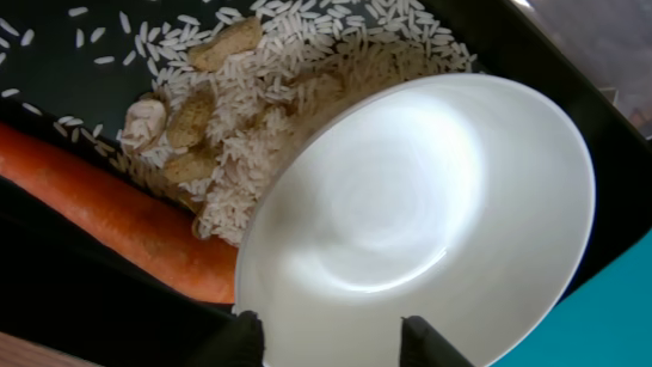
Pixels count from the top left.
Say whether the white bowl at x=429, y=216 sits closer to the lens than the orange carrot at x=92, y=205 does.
no

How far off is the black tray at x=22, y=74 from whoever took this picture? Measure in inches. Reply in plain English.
The distance from the camera to the black tray at x=22, y=74 is 5.5 in.

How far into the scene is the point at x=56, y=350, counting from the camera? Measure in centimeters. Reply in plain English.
The point at x=56, y=350 appears at a camera distance of 14.5 cm.

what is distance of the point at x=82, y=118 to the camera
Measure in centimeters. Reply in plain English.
The camera sees the point at x=82, y=118 at a depth of 14.9 cm.

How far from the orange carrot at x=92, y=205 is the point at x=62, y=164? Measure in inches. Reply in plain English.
The Euclidean distance from the point at x=62, y=164 to the orange carrot at x=92, y=205 measures 0.7 in.

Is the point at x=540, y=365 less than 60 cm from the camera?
yes

